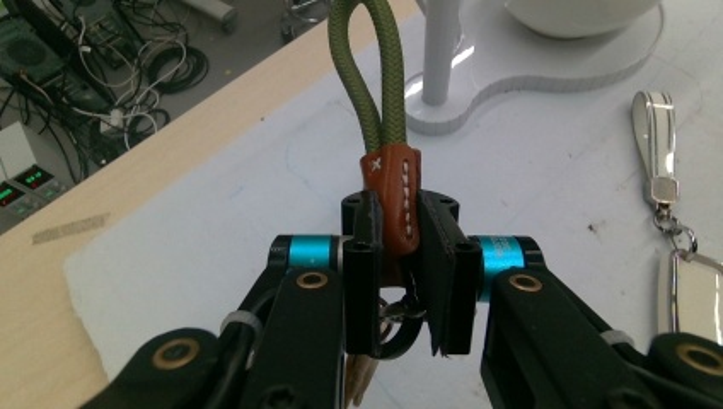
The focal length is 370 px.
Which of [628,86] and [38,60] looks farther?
[38,60]

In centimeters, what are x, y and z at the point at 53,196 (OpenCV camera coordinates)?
(-89.9, -2.3, 107.1)

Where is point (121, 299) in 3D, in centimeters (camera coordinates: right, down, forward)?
(-17.1, 6.7, 26.1)

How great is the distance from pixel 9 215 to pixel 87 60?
21.23 inches

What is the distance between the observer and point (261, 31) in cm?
135.8

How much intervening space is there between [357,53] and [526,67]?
0.486 ft

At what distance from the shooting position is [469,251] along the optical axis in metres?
0.074

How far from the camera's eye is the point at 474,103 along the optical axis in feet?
0.964

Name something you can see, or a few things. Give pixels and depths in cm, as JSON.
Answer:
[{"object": "brown leather wrap", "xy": [396, 196], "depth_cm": 9.2}]

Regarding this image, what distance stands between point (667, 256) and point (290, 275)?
0.251m

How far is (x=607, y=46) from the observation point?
0.973 ft

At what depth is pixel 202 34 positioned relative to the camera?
4.549 ft

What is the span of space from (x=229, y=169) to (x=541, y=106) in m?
0.256

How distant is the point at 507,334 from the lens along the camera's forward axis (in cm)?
6.4

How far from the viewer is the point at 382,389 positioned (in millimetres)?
216

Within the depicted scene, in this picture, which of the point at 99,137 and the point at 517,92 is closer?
the point at 517,92

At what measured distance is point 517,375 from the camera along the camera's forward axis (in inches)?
2.46

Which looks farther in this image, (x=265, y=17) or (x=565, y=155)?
(x=265, y=17)
